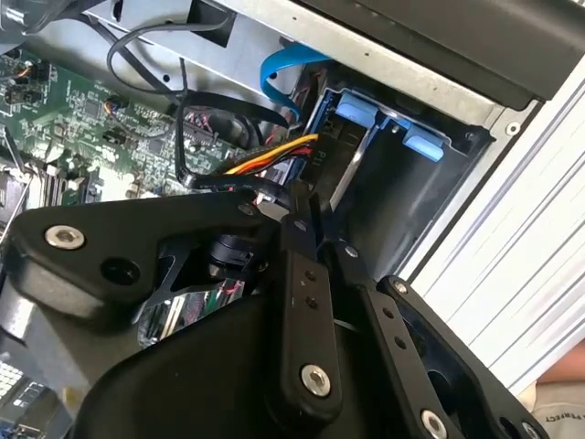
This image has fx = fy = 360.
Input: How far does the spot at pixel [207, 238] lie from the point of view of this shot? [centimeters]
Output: 9.9 centimeters
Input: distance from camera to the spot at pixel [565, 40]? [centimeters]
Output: 12.2 centimeters
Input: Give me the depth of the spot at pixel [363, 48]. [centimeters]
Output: 12.7 centimeters
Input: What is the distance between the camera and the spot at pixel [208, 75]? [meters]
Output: 0.287 meters
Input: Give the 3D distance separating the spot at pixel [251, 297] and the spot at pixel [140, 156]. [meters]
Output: 0.265 meters
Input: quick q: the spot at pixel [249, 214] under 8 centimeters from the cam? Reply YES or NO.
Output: NO
